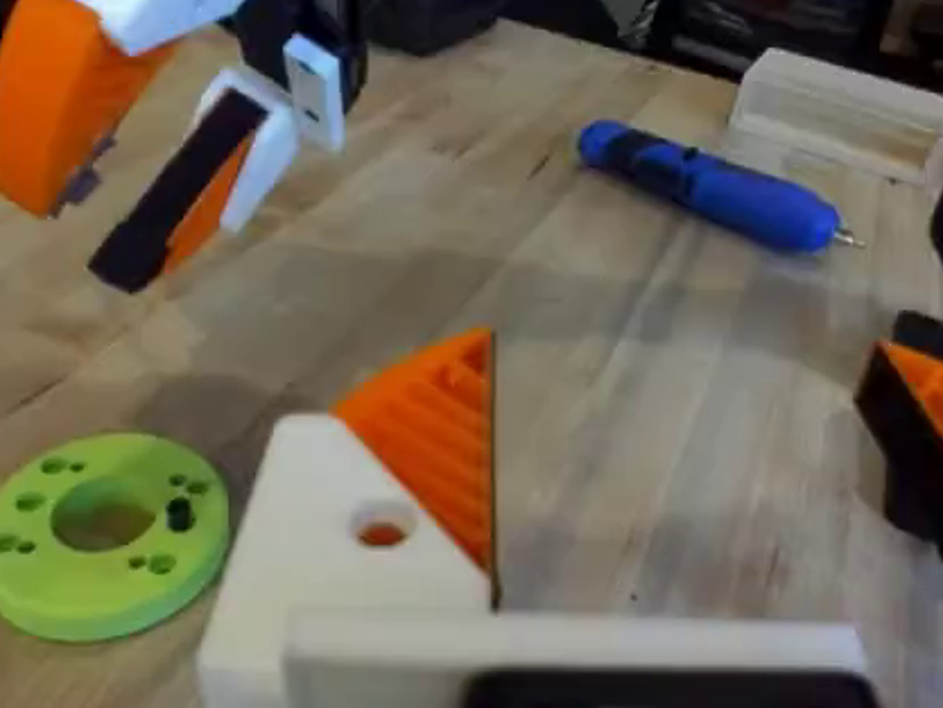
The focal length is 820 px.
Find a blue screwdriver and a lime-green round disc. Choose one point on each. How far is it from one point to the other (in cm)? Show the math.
Blue screwdriver: pixel (711, 184), depth ≈ 59.1 cm
Lime-green round disc: pixel (105, 534), depth ≈ 31.8 cm
Difference in the image plane ≈ 35.9 cm
Depth difference = 59.1 - 31.8 = 27.3 cm
Straight-line distance = √(difference in the image plane² + depth difference²) = √(35.9² + 27.3²) = 45.1 cm
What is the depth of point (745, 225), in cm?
58.6
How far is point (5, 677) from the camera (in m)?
0.274
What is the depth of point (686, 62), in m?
1.790
